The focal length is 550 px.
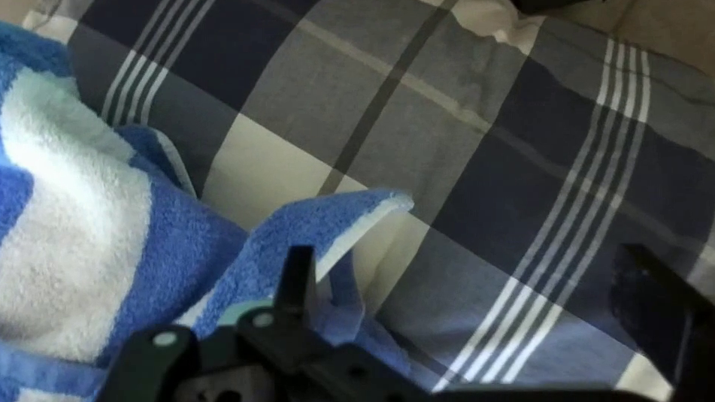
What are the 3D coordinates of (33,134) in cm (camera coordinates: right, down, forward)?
(-15.9, -3.3, 27.3)

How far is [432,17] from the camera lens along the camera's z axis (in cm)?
39.9

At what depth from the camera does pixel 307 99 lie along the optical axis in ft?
1.24

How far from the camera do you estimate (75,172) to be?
281 mm

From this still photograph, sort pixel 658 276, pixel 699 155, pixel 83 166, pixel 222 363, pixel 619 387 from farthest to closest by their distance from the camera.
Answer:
pixel 699 155 > pixel 619 387 > pixel 83 166 > pixel 658 276 > pixel 222 363

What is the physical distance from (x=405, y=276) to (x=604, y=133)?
0.16 metres

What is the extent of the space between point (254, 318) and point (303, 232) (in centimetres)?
17.5

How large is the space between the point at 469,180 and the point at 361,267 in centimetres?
9.3

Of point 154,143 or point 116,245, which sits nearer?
point 116,245

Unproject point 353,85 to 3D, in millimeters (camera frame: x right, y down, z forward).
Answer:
(-3, -79, 377)

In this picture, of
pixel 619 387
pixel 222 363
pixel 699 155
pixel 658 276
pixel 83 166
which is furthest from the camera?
pixel 699 155

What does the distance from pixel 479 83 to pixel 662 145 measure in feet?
0.42

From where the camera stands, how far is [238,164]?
381 mm

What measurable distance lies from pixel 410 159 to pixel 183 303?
16.8 cm

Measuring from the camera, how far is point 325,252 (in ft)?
0.90

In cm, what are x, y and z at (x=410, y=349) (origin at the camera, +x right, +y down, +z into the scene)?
(3.6, 9.9, 36.8)

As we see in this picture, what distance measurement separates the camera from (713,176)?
1.173 feet

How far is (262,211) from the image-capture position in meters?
0.38

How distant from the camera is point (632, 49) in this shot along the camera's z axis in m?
0.42

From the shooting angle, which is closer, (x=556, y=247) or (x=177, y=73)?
(x=556, y=247)

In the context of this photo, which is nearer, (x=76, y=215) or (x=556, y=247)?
(x=76, y=215)

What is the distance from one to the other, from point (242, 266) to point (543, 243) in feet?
0.62

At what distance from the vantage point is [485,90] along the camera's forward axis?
37.4cm
